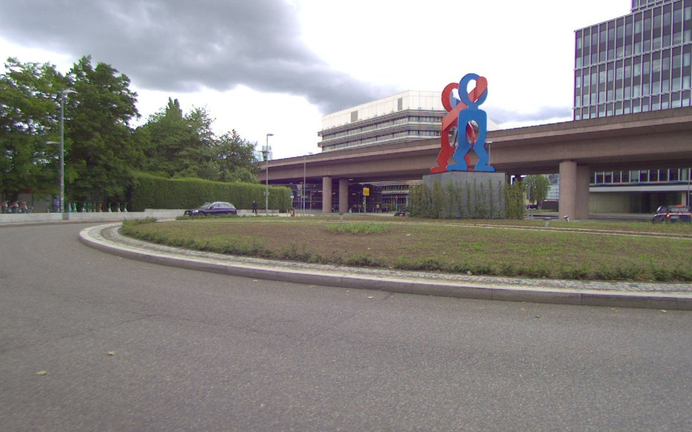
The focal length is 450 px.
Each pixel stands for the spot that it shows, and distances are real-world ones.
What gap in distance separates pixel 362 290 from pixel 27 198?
1839 inches

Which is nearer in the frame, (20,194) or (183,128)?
(20,194)

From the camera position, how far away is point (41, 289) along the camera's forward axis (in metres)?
7.21

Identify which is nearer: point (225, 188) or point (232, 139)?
point (225, 188)

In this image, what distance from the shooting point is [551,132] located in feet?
196

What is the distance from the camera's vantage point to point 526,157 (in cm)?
6559

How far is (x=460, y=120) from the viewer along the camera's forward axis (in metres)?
24.0

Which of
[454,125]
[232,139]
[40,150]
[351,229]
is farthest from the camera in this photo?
[232,139]

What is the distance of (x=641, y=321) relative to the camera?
601cm

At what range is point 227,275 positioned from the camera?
28.2 feet

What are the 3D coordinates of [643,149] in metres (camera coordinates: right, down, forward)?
(35.37, -7.61, 56.13)

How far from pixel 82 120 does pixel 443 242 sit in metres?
38.2

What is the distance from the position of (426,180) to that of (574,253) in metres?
15.5

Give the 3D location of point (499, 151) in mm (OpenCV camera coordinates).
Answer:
(22589, -9182, 68002)

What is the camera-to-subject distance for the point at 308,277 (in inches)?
312

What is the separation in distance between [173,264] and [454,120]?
18088 mm

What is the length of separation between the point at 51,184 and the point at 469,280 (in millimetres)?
40748

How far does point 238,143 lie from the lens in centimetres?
6679

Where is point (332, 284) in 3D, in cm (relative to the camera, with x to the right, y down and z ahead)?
(-24, 115, 776)

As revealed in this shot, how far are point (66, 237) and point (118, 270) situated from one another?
8.05 metres

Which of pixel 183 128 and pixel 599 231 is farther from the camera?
pixel 183 128

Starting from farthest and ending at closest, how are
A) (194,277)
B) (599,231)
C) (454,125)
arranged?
(454,125), (599,231), (194,277)

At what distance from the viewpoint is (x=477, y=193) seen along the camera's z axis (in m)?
23.2
